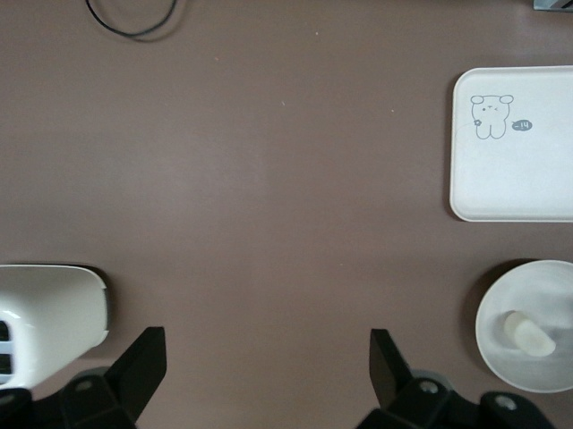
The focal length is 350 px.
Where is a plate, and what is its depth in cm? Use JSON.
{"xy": [501, 358], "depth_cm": 51.9}
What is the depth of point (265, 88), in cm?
52.5
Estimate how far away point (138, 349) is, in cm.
12.9
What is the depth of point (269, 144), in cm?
53.1
